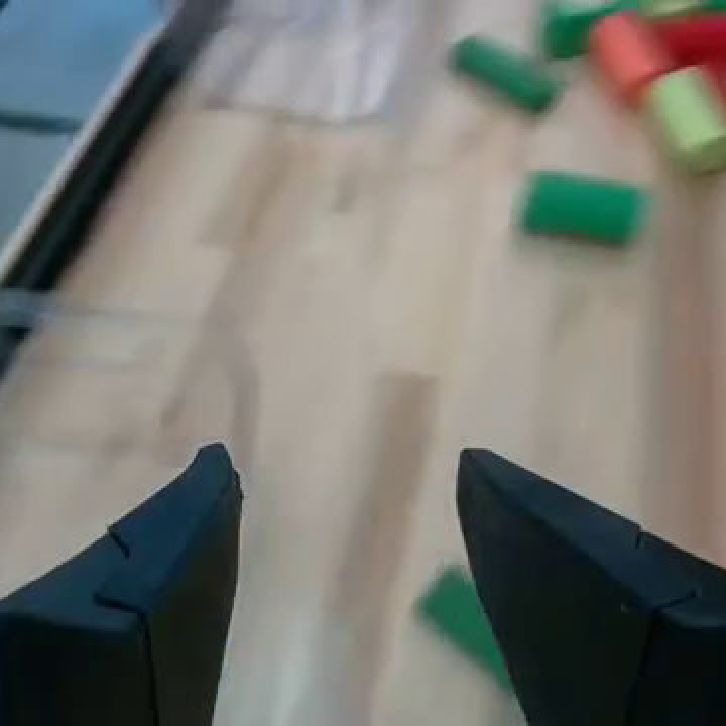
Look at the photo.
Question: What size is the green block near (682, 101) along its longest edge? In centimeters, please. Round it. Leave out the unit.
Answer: 7

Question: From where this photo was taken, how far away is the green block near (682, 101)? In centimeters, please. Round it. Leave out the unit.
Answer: 38

